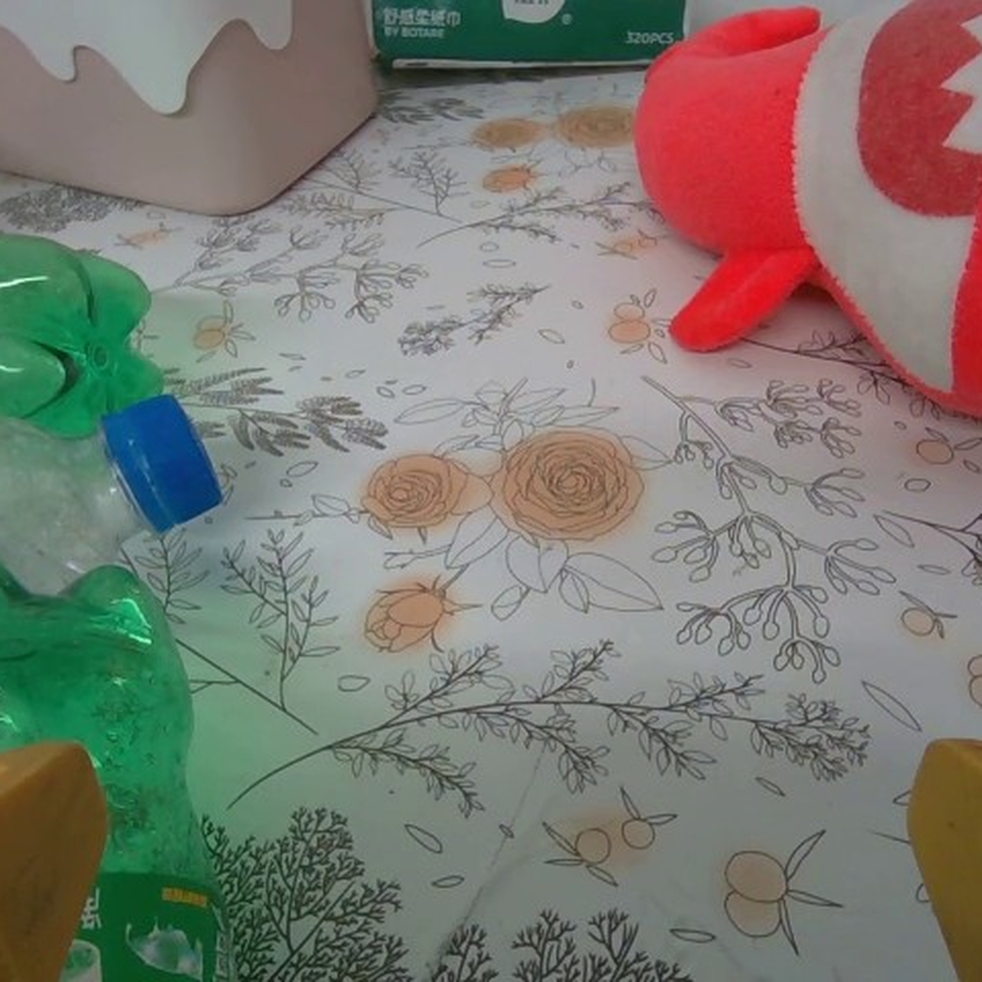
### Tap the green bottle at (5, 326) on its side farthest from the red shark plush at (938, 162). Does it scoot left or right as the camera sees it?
right

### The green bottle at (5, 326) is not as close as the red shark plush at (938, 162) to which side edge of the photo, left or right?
right

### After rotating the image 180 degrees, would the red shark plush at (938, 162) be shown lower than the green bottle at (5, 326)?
yes

